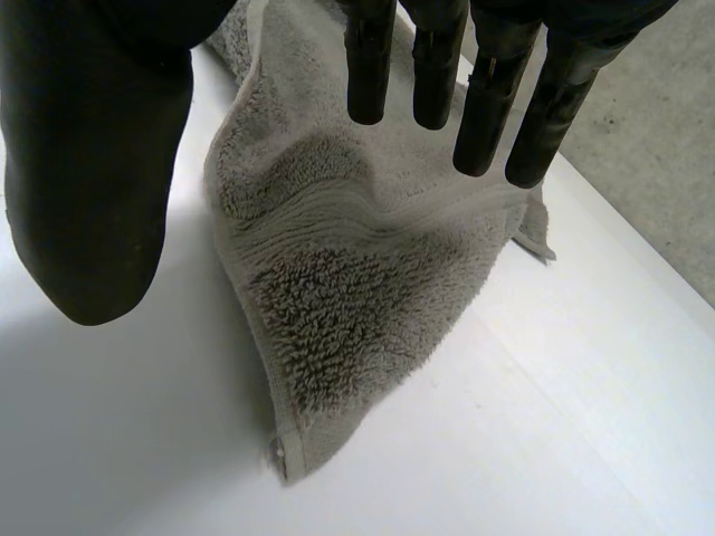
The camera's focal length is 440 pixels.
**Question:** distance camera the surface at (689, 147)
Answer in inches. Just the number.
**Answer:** 23.4

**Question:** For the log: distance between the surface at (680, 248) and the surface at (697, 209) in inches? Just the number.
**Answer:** 2.3

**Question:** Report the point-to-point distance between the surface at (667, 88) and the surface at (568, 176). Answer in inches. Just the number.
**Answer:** 6.6

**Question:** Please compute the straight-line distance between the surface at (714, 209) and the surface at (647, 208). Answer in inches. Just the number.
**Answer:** 3.0

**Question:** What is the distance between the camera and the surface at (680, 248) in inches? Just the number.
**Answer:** 24.9

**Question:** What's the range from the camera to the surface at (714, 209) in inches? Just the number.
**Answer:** 23.6

